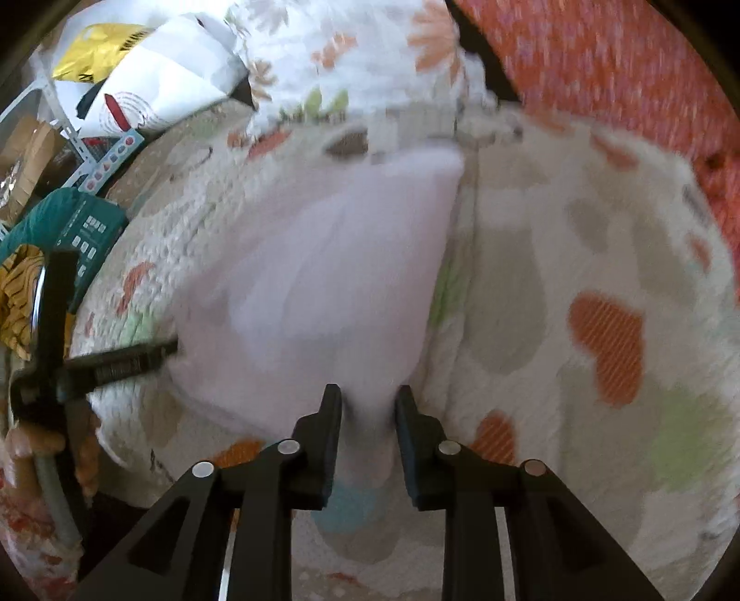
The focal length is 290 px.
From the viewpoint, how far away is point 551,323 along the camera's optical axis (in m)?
0.171

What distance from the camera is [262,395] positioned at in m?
0.176

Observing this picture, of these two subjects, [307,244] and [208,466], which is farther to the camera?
[307,244]

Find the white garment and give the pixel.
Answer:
(333,277)

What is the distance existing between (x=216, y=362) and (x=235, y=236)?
0.161m

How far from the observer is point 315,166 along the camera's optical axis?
12.96 inches

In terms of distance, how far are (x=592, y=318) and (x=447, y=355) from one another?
0.400 feet

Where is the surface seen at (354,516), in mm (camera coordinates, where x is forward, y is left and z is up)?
(142, 6, -120)

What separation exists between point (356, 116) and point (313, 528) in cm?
50.1

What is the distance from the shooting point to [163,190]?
41.7 centimetres

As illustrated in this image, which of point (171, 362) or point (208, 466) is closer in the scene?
point (208, 466)

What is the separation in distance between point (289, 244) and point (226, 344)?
10.2 centimetres

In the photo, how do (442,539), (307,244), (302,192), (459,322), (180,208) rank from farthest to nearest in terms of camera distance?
(180,208) → (302,192) → (307,244) → (459,322) → (442,539)

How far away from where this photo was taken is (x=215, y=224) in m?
0.322

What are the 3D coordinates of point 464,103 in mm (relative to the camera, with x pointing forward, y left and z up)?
(320, -150, 324)

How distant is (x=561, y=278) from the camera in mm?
184

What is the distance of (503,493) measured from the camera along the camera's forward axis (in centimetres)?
6.2

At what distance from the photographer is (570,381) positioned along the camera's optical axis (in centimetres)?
15.0

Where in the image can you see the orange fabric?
[601, 69]
